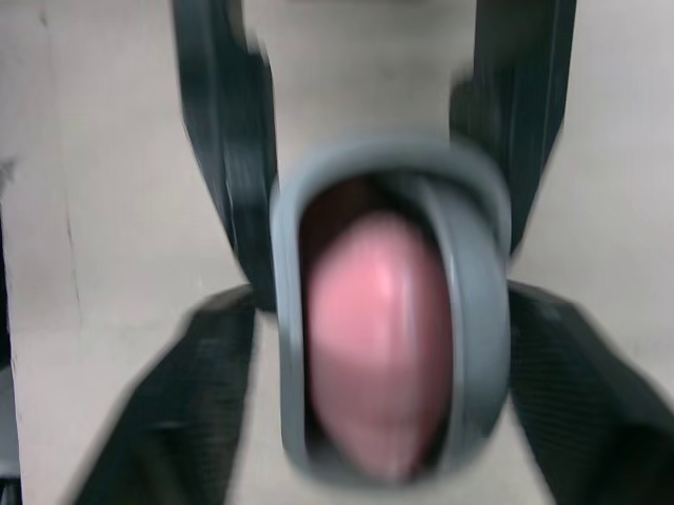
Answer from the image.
Query: Of the spot at pixel 393,69 and the spot at pixel 436,168, which sits deeper in the scene?
Result: The spot at pixel 393,69 sits farther back.
Query: Depth order question: does the spot at pixel 407,430 come after the spot at pixel 375,68 going away from the camera? (Y/N)
Result: N
Query: Which is the far one, the spot at pixel 449,241 or the spot at pixel 94,216?
Result: The spot at pixel 94,216 lies farther out.
Query: what is distance of the spot at pixel 402,376 to the camera
Use mm. No need to be exact.
Result: The camera is 60mm from the spot at pixel 402,376.
